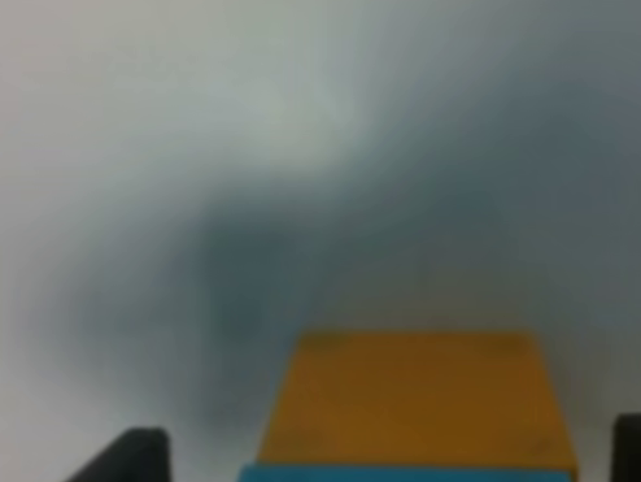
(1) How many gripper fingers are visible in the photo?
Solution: Two gripper fingers are visible.
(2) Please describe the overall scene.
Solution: An orange block-like object with a blue section along its lower edge appears at the bottom of the view, with dark gripper tips on either side. The background is a plain, pale grey surface with soft, bluish-grey shadows across it. The image is somewhat blurry.
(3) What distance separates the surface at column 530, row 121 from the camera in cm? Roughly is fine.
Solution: 12 cm
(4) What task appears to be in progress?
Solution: Grasping or placing coloured blocks.
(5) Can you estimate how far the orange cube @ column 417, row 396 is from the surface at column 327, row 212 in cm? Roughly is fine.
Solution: 3 cm
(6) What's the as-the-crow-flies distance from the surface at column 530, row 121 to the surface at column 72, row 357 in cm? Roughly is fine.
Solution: 8 cm
